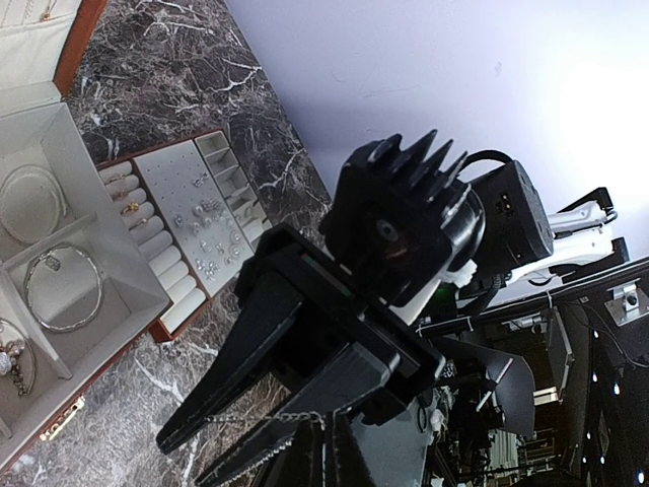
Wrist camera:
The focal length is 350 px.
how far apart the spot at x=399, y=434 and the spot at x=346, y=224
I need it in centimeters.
66.4 centimeters

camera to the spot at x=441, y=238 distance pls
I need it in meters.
0.078 meters

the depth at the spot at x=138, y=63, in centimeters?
32.8 centimeters

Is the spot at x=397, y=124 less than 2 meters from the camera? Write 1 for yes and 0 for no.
1

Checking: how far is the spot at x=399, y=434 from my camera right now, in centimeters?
61.6 centimeters

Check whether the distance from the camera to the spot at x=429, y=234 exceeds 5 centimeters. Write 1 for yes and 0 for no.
1

